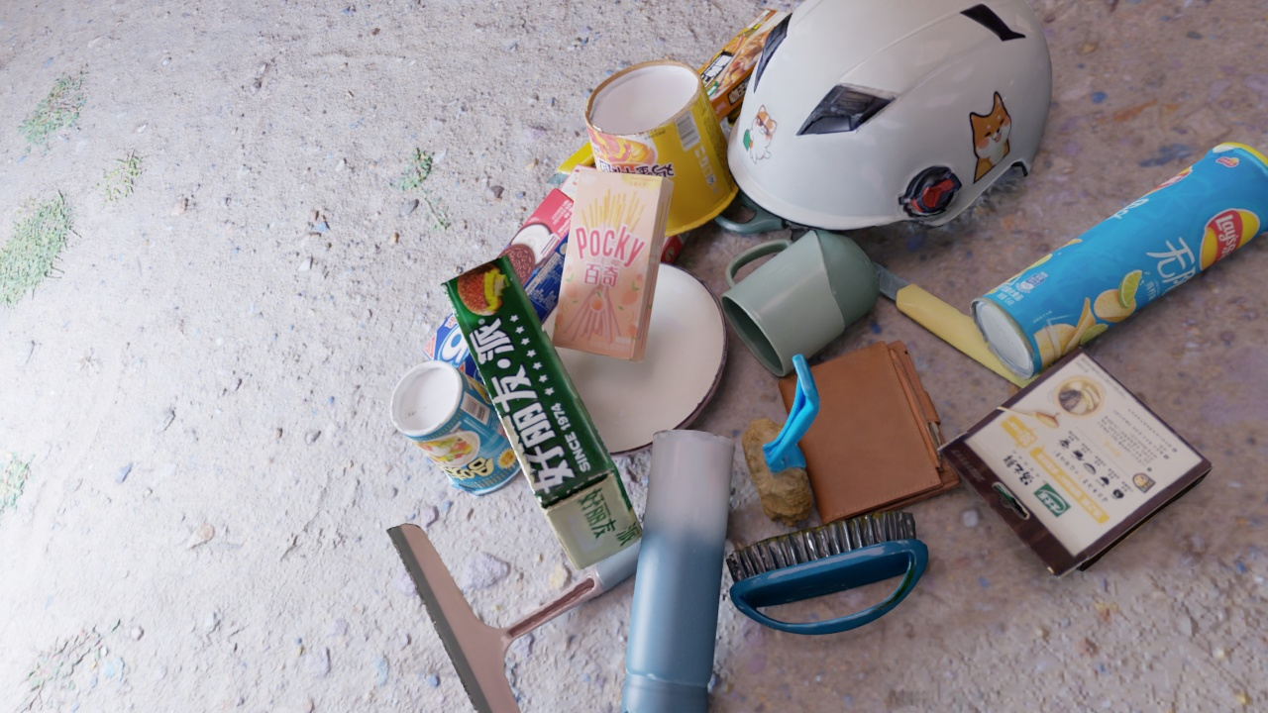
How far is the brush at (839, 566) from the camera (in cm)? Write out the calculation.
Edge pixels: (729, 598), (927, 552)
True span across the line of sight ≈ 14.4 cm
Span in pixels = √((927 - 729)² + (598 - 552)²) = 203 px
Focal length ≈ 910 px
Depth = focal length × true span / span in pixels = 910 × 14.4 / 203 = 64.6 cm
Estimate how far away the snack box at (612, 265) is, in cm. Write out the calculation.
Edge pixels: (626, 173), (597, 355)
True span across the line of sight ≈ 15.8 cm
Span in pixels = √((626 - 597)² + (355 - 173)²) = 184 px
Depth = focal length × true span / span in pixels = 910 × 15.8 / 184 = 78.1 cm
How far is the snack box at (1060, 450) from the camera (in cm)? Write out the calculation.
Edge pixels: (1014, 394), (1138, 527)
True span across the line of sight ≈ 12.3 cm
Span in pixels = √((1138 - 1014)² + (527 - 394)²) = 182 px
Depth = focal length × true span / span in pixels = 910 × 12.3 / 182 = 61.5 cm
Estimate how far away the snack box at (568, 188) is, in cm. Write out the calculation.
Edge pixels: (559, 173), (678, 255)
True span across the line of sight ≈ 14.4 cm
Span in pixels = √((678 - 559)² + (255 - 173)²) = 145 px
Depth = focal length × true span / span in pixels = 910 × 14.4 / 145 = 90.4 cm
